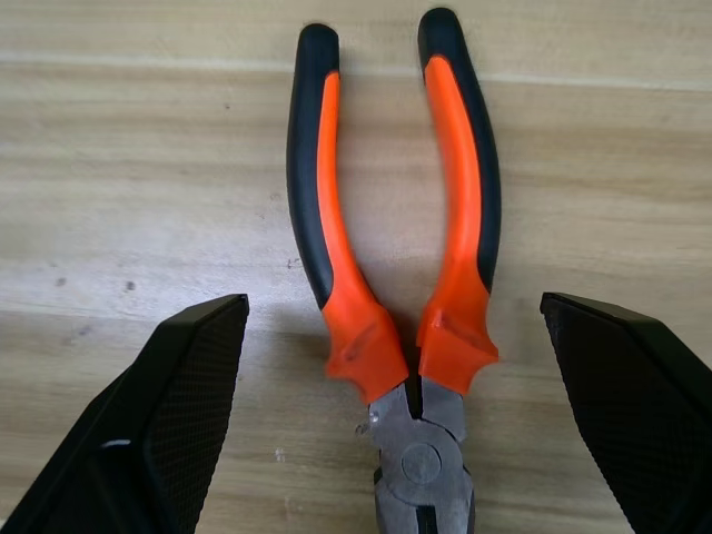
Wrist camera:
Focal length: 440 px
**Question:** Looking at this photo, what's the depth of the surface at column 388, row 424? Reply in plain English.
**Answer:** The depth of the surface at column 388, row 424 is 10.2 cm.

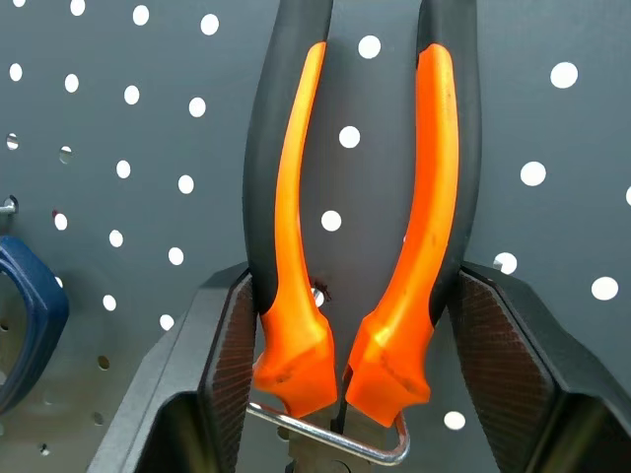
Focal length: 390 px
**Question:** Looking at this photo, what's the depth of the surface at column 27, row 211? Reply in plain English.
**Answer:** The depth of the surface at column 27, row 211 is 14.8 cm.

